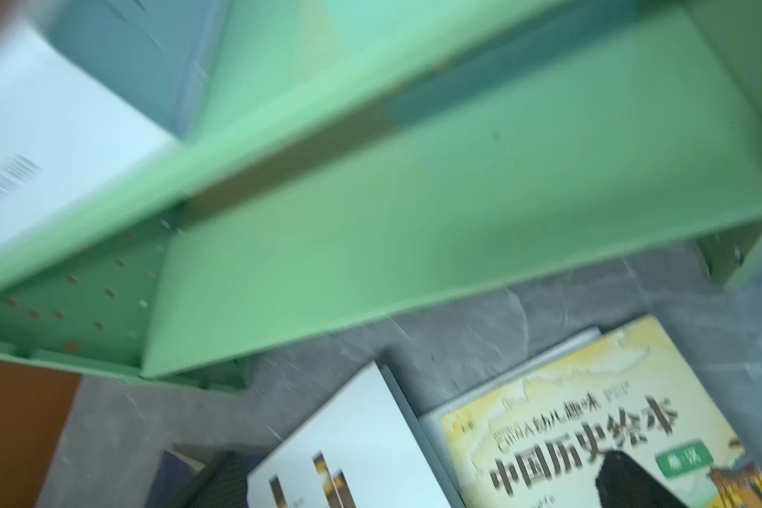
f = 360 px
Query: my fingertips and the yellow picture book, less than 40 cm apart? (yes/no)
Result: yes
